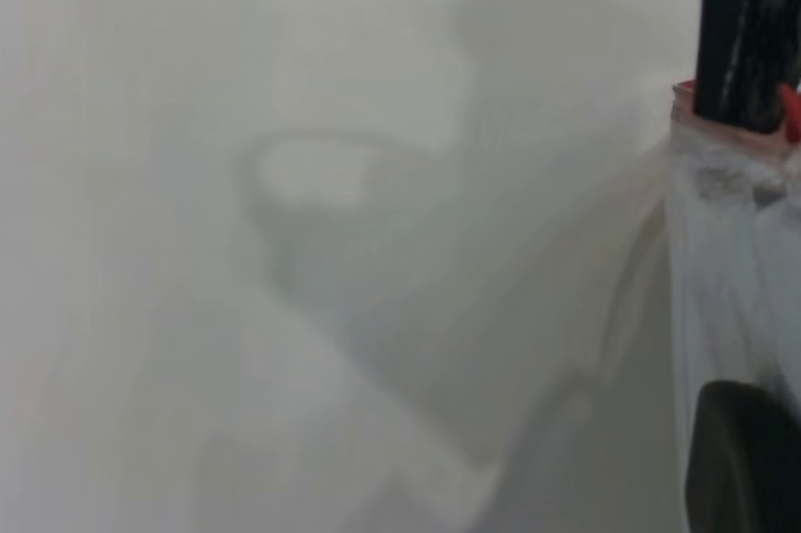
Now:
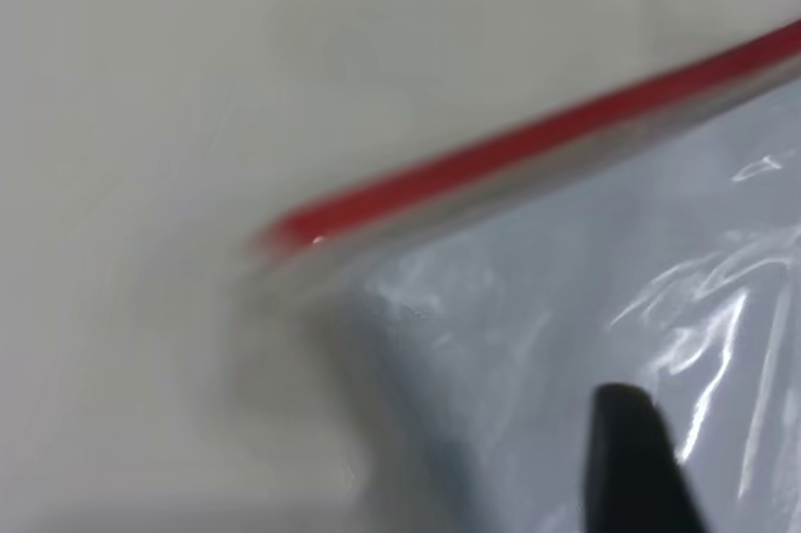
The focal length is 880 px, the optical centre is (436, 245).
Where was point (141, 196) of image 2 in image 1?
out of view
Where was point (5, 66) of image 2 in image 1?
out of view
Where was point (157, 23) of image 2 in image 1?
out of view
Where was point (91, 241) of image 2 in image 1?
out of view
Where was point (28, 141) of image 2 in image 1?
out of view
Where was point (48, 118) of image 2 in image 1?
out of view
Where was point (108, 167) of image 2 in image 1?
out of view
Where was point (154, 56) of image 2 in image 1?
out of view
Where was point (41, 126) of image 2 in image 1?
out of view
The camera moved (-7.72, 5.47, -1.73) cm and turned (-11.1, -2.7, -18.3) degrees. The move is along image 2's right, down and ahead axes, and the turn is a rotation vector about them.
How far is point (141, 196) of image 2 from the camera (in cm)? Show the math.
Match in image 1: out of view, so can't triangulate
Depth by eye ~ 22.3 cm
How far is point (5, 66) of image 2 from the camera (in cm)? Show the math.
Match in image 1: out of view, so can't triangulate
Depth by eye ~ 22.2 cm
